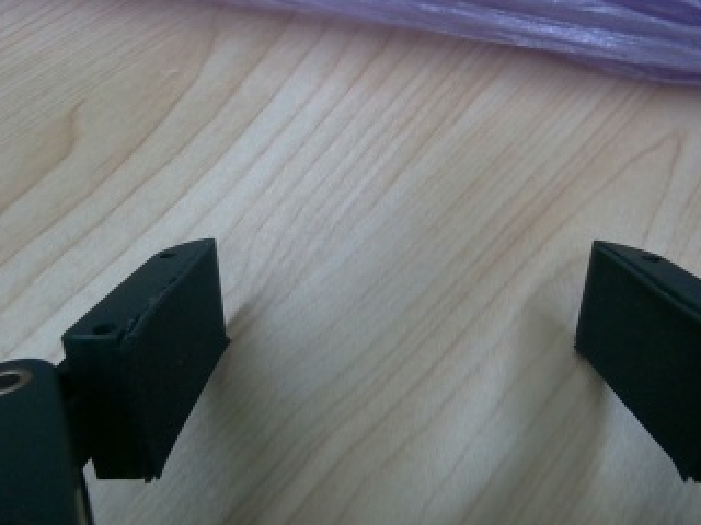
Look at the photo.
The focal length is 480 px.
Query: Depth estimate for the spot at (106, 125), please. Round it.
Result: About 13 cm from the camera.
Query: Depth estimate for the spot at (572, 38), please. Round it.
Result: About 14 cm from the camera.
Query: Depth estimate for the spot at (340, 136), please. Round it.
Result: About 13 cm from the camera.
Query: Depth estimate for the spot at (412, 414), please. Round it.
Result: About 10 cm from the camera.
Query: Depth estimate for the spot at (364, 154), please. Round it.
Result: About 13 cm from the camera.
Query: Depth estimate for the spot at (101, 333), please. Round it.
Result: About 6 cm from the camera.
